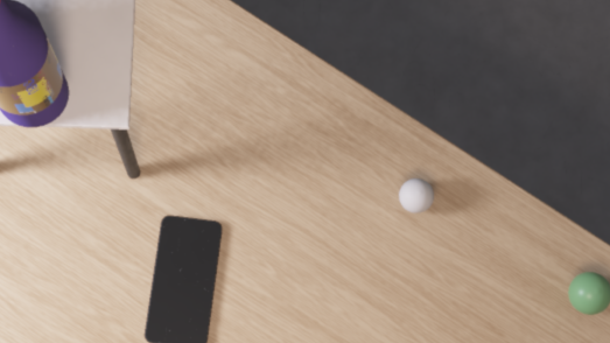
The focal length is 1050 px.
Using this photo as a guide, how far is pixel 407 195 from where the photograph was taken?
3.862ft

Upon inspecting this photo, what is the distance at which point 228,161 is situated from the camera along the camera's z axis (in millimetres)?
1204

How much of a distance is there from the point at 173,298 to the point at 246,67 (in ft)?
0.93

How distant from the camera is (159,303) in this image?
1.16 meters

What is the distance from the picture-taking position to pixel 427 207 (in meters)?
1.18

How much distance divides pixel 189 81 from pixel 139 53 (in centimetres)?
6.7

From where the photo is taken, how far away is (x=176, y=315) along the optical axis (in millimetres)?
1154

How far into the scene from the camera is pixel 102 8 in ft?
2.99

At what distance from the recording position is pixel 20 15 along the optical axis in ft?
2.40

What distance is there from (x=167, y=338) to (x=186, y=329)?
0.02 metres

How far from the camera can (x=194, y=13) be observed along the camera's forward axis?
124.0 centimetres

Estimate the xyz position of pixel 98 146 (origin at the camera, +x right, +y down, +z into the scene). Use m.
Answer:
(-0.234, -0.028, 1.196)

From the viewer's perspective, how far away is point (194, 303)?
3.799 feet

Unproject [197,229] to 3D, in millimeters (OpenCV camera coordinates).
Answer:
(-120, 65, 1176)

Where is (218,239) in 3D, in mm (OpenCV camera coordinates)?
(-96, 76, 1175)

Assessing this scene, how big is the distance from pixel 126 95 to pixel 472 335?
0.51 m
